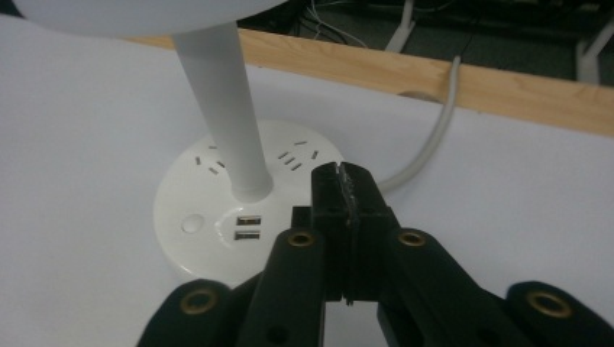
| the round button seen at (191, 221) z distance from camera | 0.170 m |
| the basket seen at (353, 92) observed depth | No basket visible |
